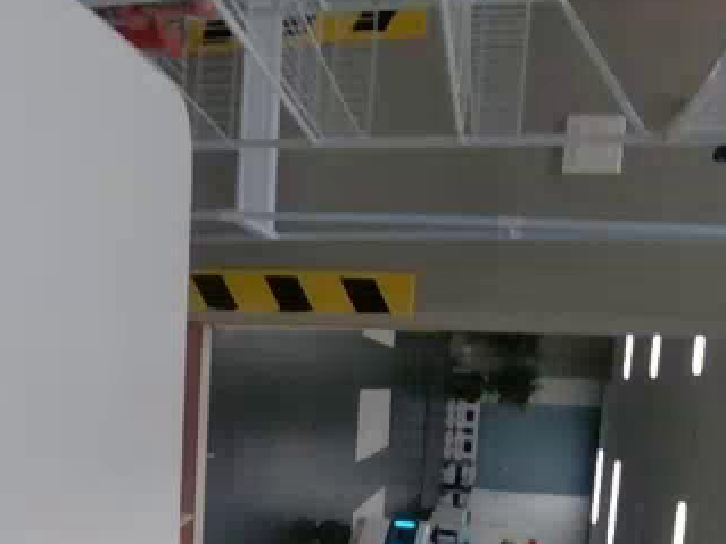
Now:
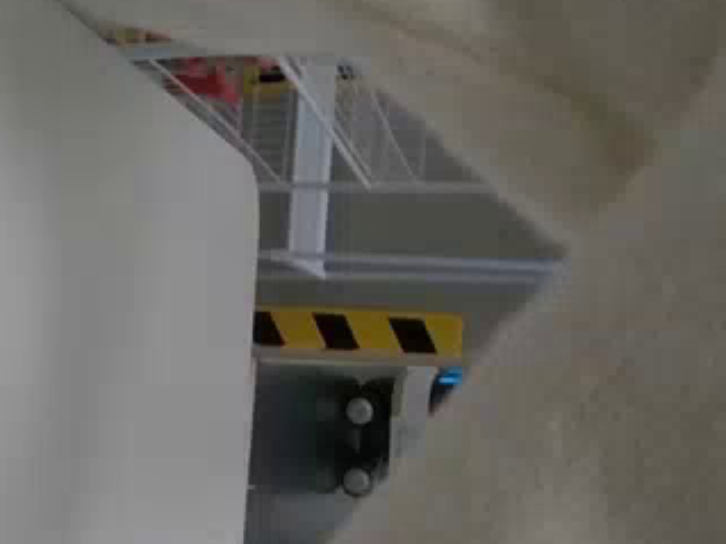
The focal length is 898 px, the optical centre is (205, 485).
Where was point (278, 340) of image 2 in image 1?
[232, 304]
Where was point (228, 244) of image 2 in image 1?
[158, 175]
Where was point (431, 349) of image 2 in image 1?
[383, 308]
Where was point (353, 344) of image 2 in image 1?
[306, 306]
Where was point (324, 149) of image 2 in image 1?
[271, 105]
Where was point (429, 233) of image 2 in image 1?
[378, 191]
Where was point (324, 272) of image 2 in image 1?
[274, 232]
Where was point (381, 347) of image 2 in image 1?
[334, 308]
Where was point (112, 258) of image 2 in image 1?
[29, 177]
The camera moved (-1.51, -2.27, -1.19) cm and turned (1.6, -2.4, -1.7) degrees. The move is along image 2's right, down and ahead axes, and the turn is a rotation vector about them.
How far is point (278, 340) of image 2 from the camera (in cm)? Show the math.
Same point in image 1: (232, 304)
Lens distortion: small
Corrected for the turn = (232, 304) rotated by (-1.6, 2.4, 1.7) degrees = (274, 331)
Shift in y = 331 - 340 = -9 px, too small to triangulate
Depth ≈ 226.8 cm
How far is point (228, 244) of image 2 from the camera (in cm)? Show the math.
Same point in image 1: (158, 175)
Lens distortion: small
Corrected for the turn = (158, 175) rotated by (-1.6, 2.4, 1.7) degrees = (205, 202)
Shift in y = 202 - 244 = -42 px
Pixels from centre = 202 - 485 = -283 px
Depth = (focal length × move down - pixels from centre × move ahead) / shift = (898 × (-2.27) - (-283) × (-1.19)) / (-42) = (-2038.46 - 336.77) / (-42) = -2375.23 / (-42) = 56.6 cm
